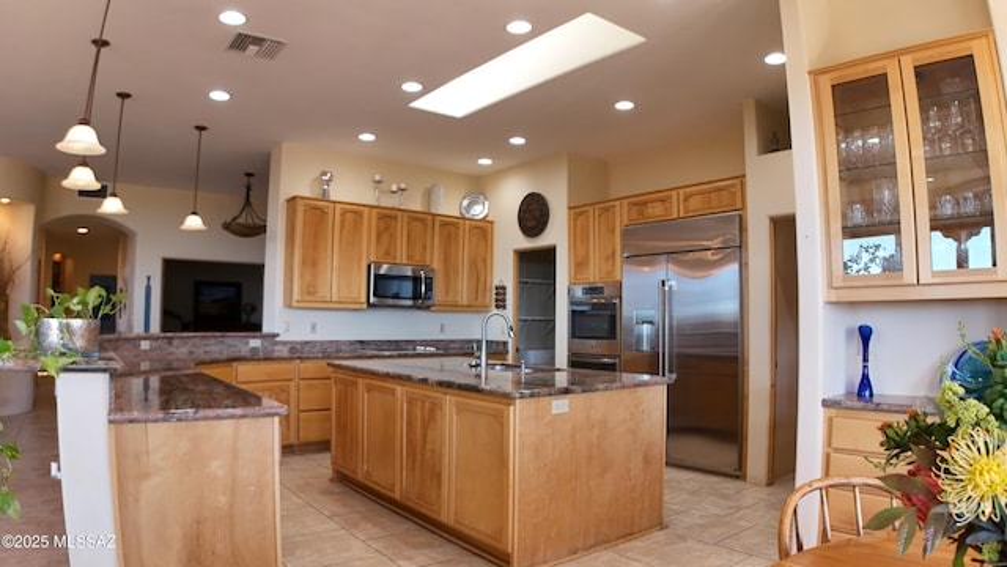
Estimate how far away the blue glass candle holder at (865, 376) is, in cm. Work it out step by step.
Endpoints: (865, 323), (865, 401)
True span: about 37.8 cm
Span in the image = 401 - 323 = 78 px
Focal length: about 620 px
Depth = focal length * true span / span in the image = 620 * 37.8 / 78 = 300.5 cm
